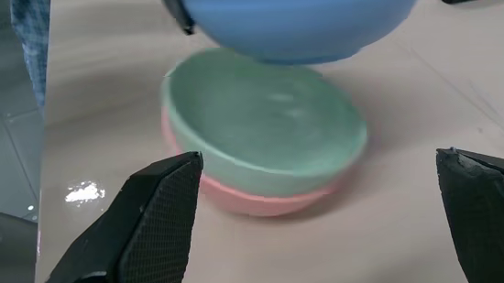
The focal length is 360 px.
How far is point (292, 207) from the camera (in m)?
0.220
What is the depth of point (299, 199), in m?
0.215
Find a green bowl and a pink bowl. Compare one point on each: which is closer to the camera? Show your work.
Green bowl: pixel (276, 132), depth: about 28.0 cm
Pink bowl: pixel (239, 202), depth: about 21.3 cm
Comparison: 21.3 < 28.0
Closer to the camera: pink bowl
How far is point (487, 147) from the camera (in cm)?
32.5
